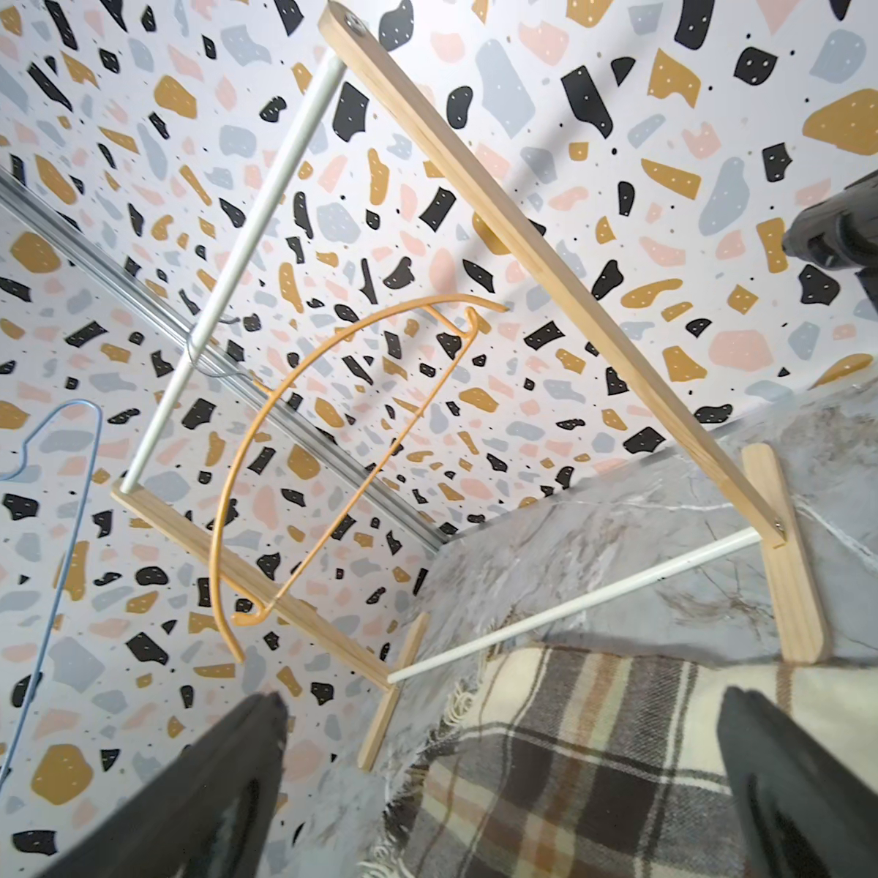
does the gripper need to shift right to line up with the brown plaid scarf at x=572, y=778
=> yep
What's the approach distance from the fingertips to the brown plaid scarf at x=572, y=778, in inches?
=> about 6.4 in
